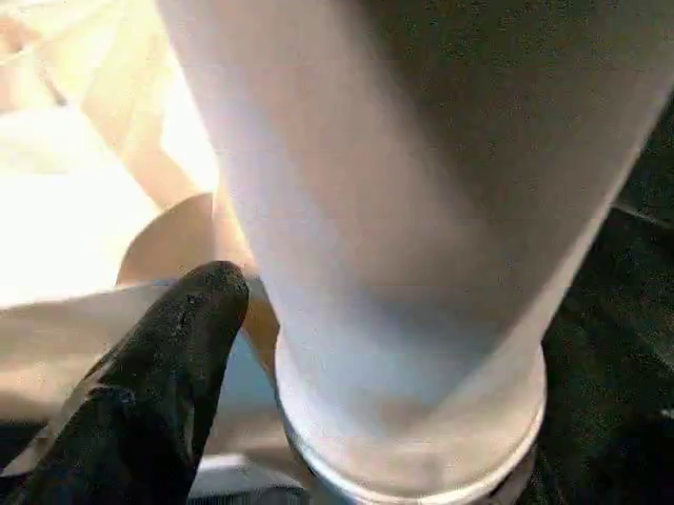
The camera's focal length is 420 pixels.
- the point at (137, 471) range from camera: 5.8 centimetres
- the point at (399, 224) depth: 4.5 centimetres
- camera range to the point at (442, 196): 4.3 centimetres
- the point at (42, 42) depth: 28.8 centimetres
